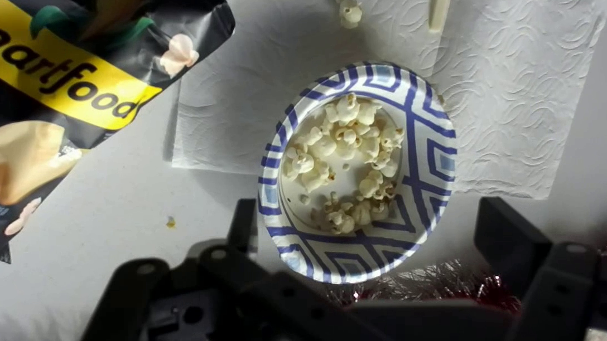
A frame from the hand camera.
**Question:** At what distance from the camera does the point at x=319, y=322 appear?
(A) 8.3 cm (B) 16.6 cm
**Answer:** A

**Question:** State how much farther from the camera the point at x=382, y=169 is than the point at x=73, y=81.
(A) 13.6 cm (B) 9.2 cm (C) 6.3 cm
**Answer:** A

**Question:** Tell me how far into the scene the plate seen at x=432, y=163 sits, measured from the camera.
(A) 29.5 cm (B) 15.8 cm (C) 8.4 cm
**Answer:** A

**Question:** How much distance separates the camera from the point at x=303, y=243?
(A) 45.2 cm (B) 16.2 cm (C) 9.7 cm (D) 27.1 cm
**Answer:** D

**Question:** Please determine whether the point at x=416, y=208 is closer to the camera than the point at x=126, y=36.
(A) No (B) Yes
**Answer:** A

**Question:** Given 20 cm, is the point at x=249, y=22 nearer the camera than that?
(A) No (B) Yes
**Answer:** A

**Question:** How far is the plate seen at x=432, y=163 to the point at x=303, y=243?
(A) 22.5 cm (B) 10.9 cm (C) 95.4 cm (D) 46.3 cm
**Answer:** B

